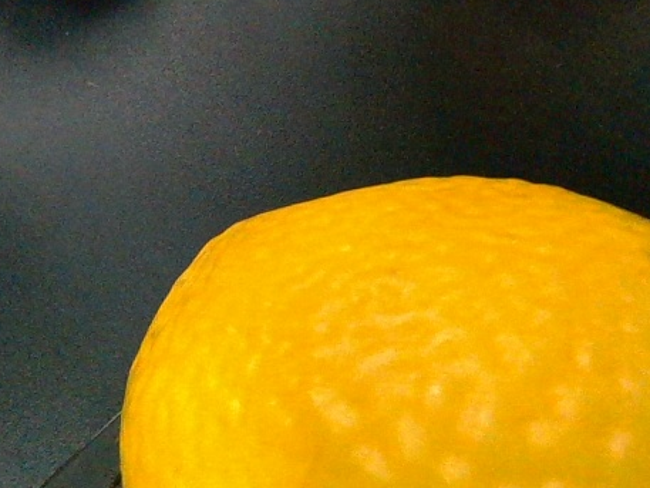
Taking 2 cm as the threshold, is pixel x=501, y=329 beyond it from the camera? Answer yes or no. yes
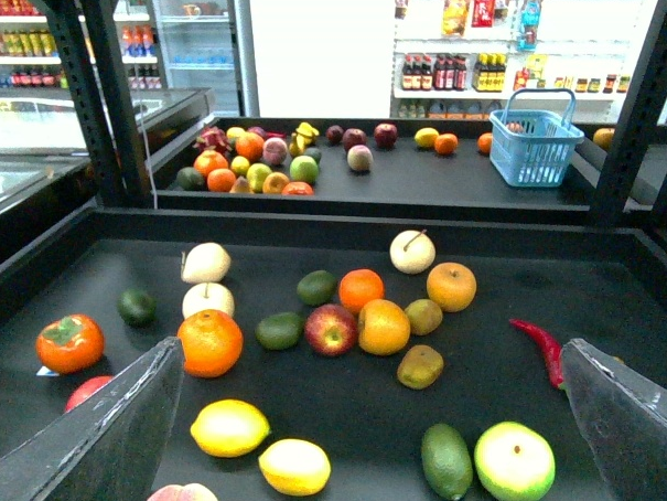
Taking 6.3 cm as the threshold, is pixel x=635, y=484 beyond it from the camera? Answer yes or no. yes
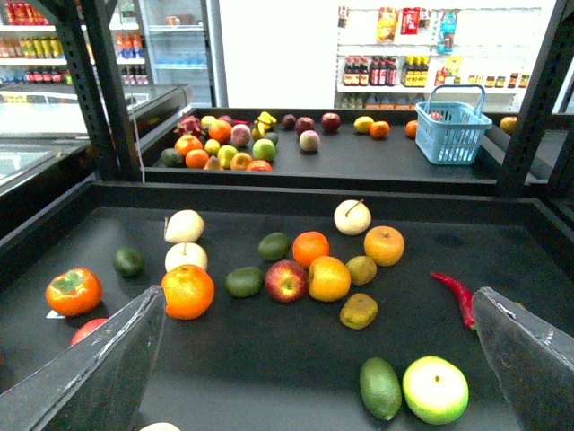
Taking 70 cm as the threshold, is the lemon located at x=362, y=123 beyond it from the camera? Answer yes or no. yes
